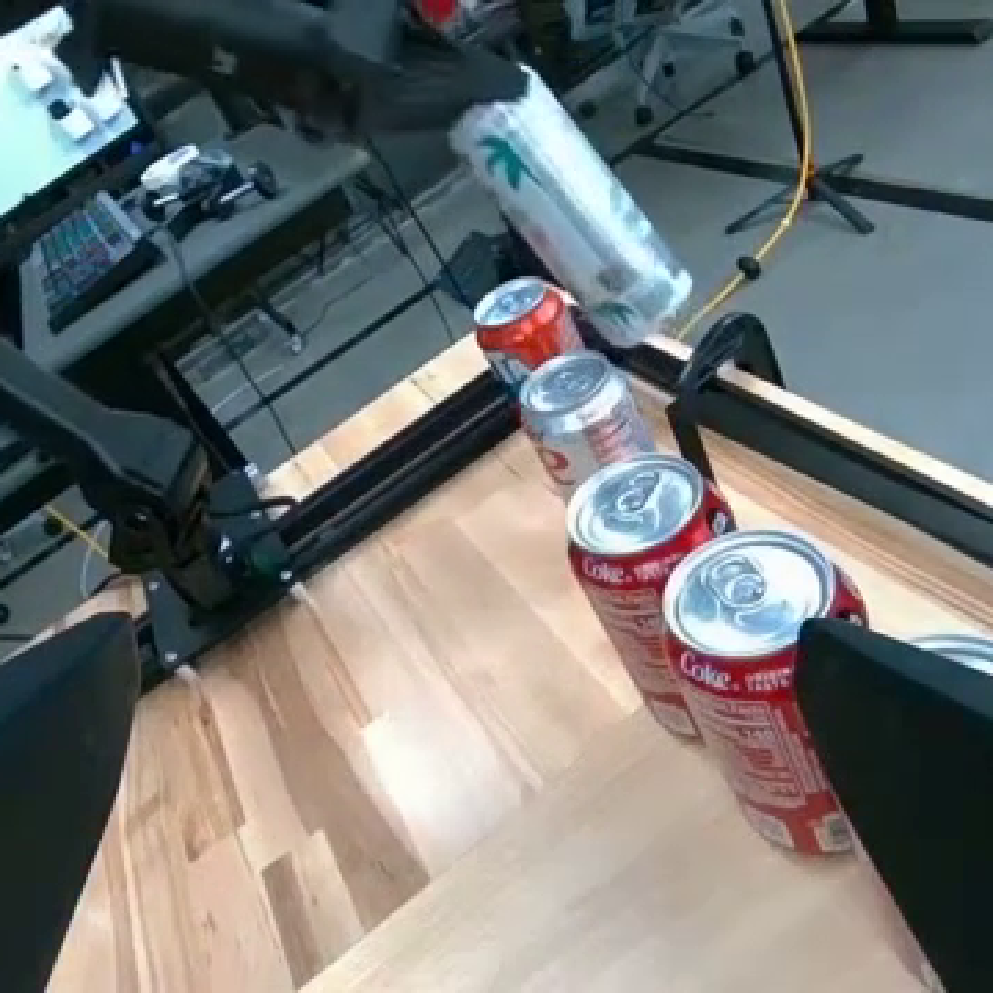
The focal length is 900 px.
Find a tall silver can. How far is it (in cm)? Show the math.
Pixel: (519, 142)
Edge pixels: (533, 246), (617, 180)
Span in pixels = sqrt((617 - 533)^2 + (246 - 180)^2) = 107 px
Actual span ≈ 5.5 cm
Depth = focal length * actual span / span in pixels = 900 * 5.5 / 107 = 46.3 cm
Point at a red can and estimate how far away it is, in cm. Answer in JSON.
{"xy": [759, 580], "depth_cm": 29.4}
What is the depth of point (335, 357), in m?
3.021
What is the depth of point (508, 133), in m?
0.460
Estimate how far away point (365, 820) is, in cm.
51.1
